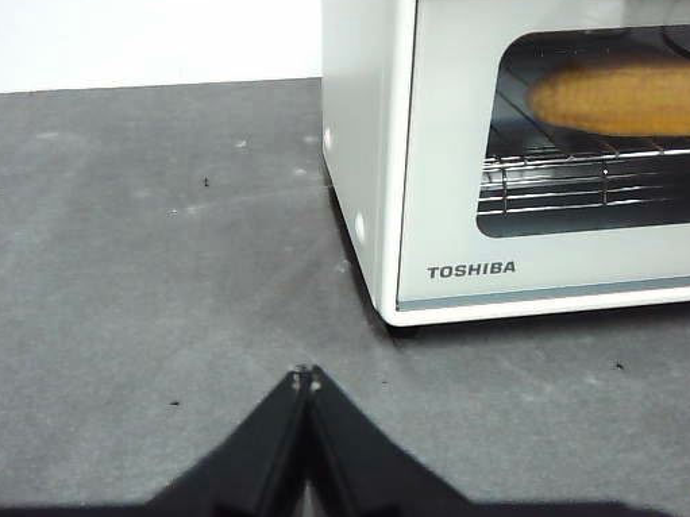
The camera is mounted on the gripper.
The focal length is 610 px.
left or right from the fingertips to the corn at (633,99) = right
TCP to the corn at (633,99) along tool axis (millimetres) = 141
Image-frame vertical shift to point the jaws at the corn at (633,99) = up
